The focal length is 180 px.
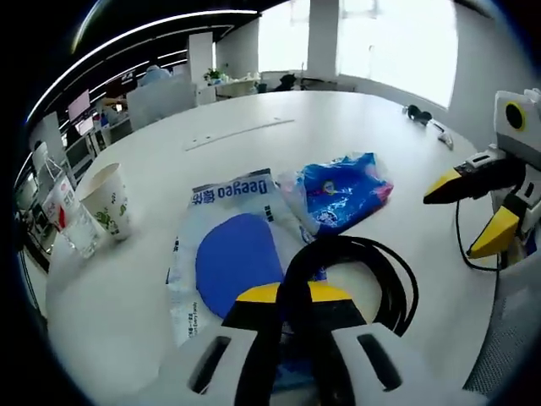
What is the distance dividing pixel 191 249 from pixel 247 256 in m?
0.055

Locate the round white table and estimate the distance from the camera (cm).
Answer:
[279, 110], 53.9 cm

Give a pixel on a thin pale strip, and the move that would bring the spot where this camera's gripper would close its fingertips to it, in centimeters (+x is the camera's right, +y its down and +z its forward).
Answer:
(269, 123), offset (-4.5, -27.4, 30.6)

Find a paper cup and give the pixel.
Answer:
(107, 201)

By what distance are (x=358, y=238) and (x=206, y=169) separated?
0.796 ft

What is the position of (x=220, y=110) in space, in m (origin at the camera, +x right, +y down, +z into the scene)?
(-0.262, -0.381, 0.586)

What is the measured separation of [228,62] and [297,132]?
600.2 cm

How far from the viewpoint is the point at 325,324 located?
0.061 meters

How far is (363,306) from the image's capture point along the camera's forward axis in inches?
4.77

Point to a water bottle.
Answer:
(63,207)

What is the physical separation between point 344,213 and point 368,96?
1.569 m

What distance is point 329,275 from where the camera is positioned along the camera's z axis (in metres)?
0.144

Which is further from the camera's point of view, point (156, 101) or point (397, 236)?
point (156, 101)

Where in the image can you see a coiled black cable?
[376, 271]

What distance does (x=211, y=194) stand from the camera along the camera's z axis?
0.194 metres

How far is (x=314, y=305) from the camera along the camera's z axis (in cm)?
7.6

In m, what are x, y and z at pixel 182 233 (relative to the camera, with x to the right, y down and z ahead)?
(-0.108, 0.025, 0.160)

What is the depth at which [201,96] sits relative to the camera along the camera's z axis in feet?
7.322

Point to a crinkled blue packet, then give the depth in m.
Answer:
[342,190], 0.206 m

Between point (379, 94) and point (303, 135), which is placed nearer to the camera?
point (303, 135)

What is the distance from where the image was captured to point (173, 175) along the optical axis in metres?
0.256

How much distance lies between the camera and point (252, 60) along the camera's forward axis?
3.305 metres

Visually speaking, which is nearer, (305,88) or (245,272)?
(245,272)
